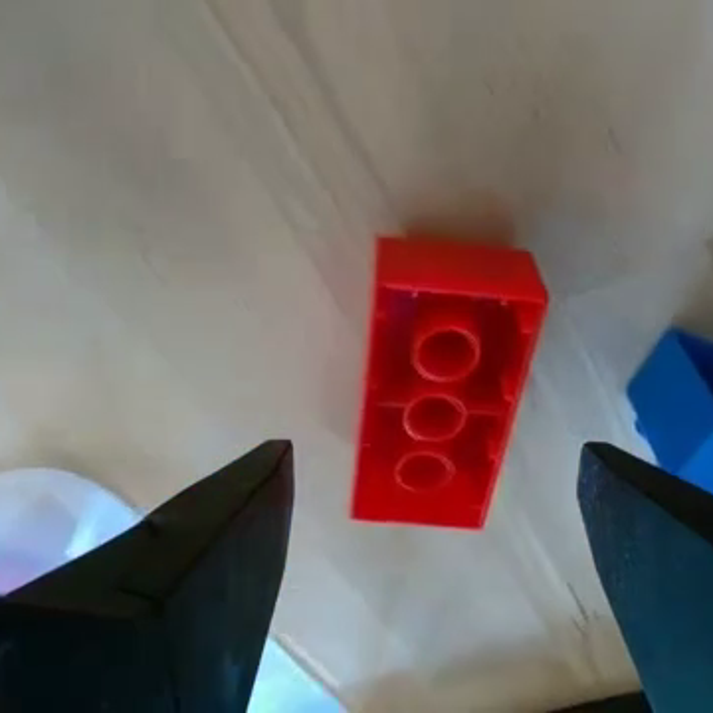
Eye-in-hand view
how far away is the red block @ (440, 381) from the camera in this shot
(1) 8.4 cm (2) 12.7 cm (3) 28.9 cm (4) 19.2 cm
(2)

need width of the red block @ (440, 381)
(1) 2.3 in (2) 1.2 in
(2)

